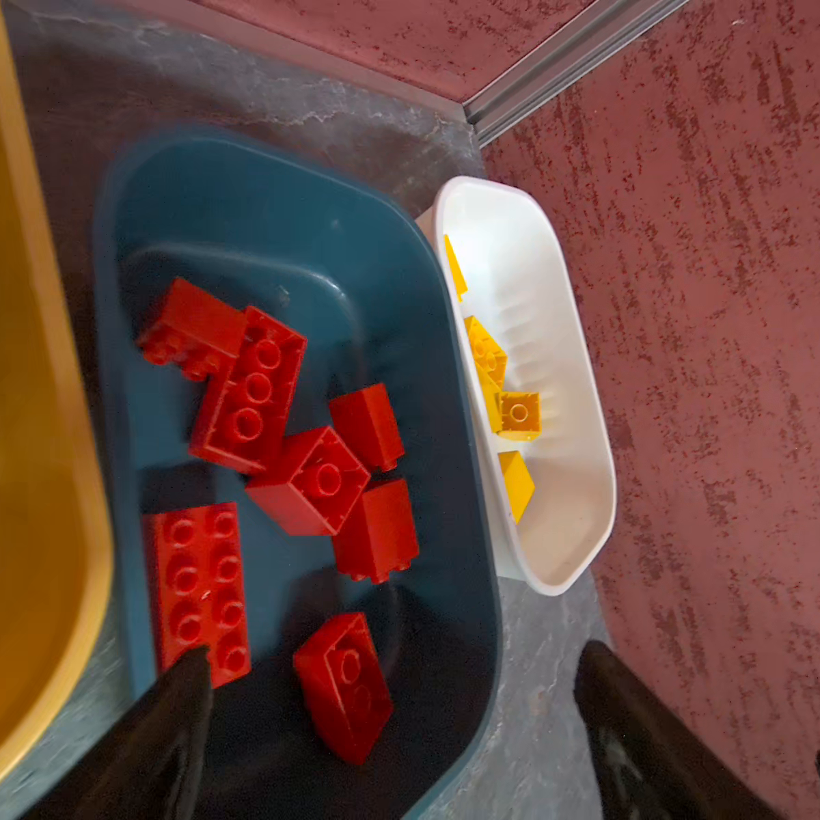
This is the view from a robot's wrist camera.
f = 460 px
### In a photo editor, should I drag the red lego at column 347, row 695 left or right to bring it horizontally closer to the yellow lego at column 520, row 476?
right

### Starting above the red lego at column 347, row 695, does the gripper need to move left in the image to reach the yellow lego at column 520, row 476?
no

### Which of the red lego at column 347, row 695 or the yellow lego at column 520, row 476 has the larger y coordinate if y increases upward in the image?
the yellow lego

